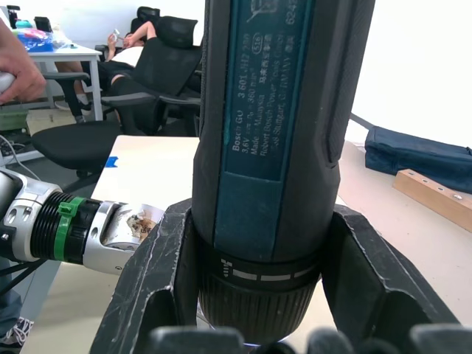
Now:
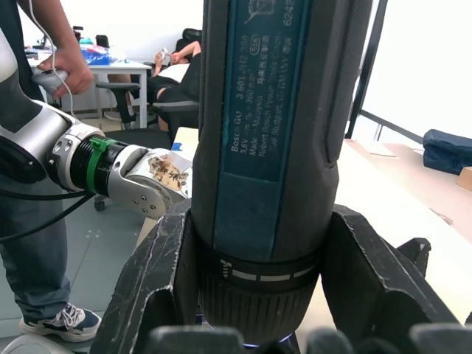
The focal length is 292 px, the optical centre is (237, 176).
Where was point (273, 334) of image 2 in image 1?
on the gripper
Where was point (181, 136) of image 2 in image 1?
[118, 148]
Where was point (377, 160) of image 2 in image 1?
hidden
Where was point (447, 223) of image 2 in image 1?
hidden
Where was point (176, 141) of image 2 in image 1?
[112, 155]
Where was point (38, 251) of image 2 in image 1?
out of view
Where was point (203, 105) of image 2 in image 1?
on the gripper
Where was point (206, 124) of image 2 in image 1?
on the gripper
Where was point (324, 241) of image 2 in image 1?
on the gripper
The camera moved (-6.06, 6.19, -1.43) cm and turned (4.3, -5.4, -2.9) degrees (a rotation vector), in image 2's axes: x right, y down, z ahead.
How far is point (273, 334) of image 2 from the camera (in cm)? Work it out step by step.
Match in image 1: it moves with the camera, so can't triangulate
Estimated depth ≈ 8.5 cm
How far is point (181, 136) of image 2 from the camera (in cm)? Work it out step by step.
Match in image 1: (118, 148)
Lens distortion: small
With the camera's turn undone = (118, 148) rotated by (-4.3, 5.4, 2.9) degrees = (150, 165)
Disparity in x = 150 - 181 = -31 px
Pixels from centre = 150 - 237 = -87 px
Depth = (focal length · move right - pixels from centre · move ahead) / disparity = (292 · (-6.06) - (-87) · (-1.43)) / (-31) = (-1769.52 - 124.41) / (-31) = -1893.93 / (-31) = 61.1 cm
